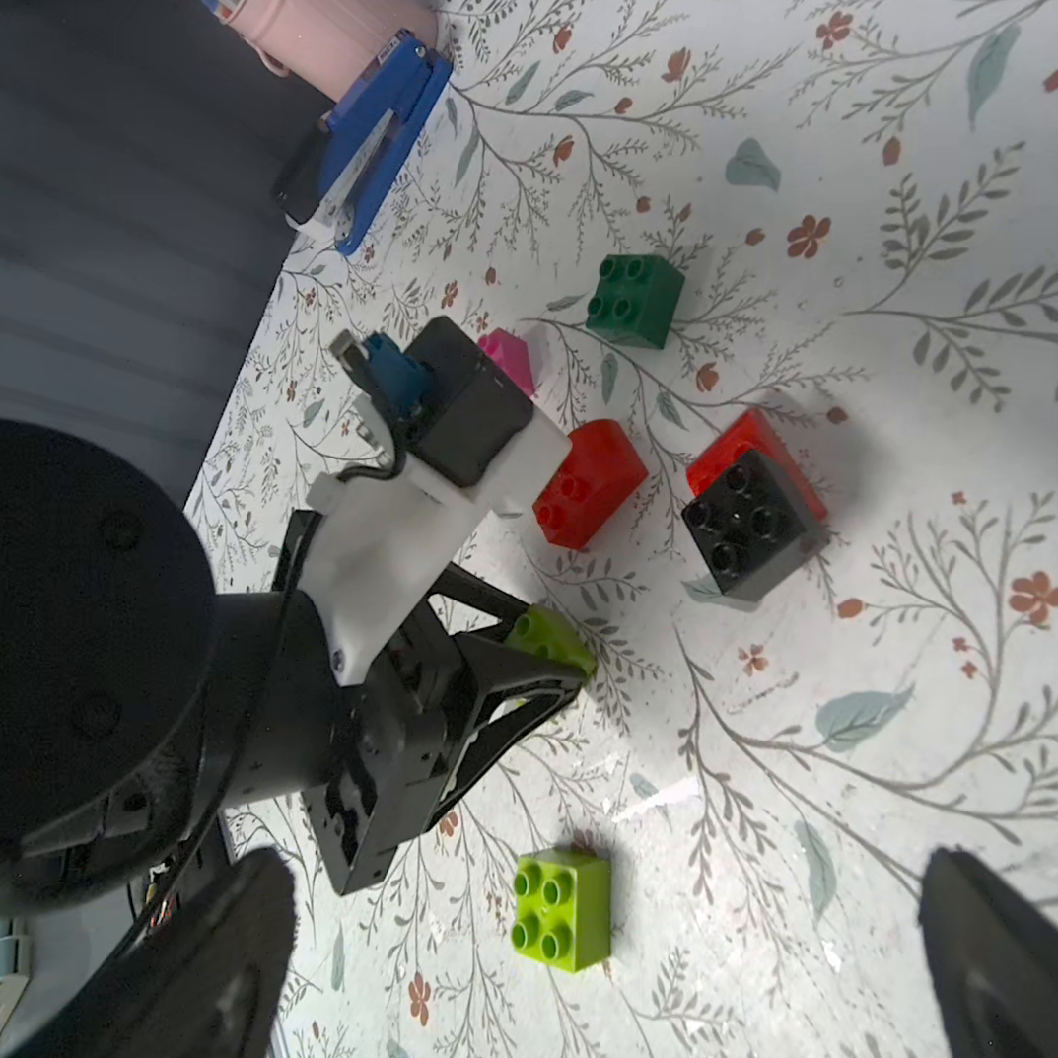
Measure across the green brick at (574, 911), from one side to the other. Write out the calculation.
True size: about 3.5 cm
Edge pixels: (517, 911), (608, 911)
Size in pixels = 608 - 517 = 91 px
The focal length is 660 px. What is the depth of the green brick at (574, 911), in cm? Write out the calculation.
Distance = focal length * true size / size in pixels = 660 * 3.5 / 91 = 25.4 cm
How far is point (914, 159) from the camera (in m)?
0.230
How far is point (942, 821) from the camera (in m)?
0.186
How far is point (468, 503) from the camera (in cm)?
19.0
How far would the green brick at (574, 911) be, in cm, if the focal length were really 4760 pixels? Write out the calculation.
Distance = focal length * true size / size in pixels = 4760 * 3.5 / 91 = 183.1 cm
